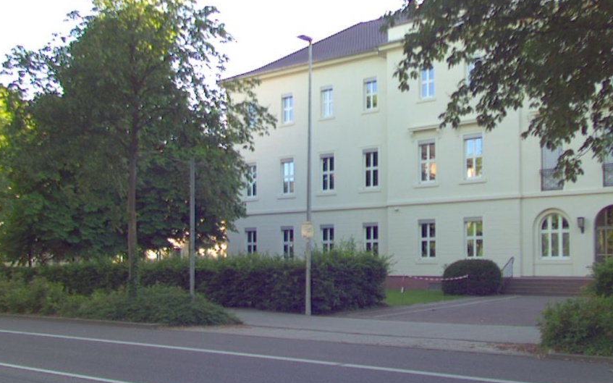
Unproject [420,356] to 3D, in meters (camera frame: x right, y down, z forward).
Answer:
(1.95, 2.76, 12.32)

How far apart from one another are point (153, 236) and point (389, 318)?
49.5ft

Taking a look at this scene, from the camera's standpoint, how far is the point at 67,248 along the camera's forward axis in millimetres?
37609

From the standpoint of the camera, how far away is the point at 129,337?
1567 cm

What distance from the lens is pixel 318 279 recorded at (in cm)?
2245

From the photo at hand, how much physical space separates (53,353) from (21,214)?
70.3 ft

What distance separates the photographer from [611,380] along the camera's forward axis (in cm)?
952

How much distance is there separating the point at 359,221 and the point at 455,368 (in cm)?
3030

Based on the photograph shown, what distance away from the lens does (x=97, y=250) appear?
3219 cm

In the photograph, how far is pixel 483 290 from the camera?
30.2m

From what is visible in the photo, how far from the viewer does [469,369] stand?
414 inches

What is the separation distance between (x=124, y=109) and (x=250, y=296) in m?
7.67

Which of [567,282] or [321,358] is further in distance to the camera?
[567,282]

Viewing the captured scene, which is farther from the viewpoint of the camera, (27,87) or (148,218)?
(148,218)

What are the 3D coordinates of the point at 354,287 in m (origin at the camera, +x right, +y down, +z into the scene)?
(1.57, 3.06, 23.54)

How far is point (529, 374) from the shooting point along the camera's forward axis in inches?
391

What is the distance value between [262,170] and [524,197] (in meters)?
17.2

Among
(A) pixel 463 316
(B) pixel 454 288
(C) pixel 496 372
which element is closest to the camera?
(C) pixel 496 372

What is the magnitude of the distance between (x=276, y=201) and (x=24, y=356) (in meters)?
33.2

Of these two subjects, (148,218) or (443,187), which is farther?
(443,187)

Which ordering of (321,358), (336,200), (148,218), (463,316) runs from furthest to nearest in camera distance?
(336,200) → (148,218) → (463,316) → (321,358)

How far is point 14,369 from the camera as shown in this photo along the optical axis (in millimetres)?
9885

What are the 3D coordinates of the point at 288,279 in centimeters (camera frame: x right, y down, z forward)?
(-58, 278, 2303)
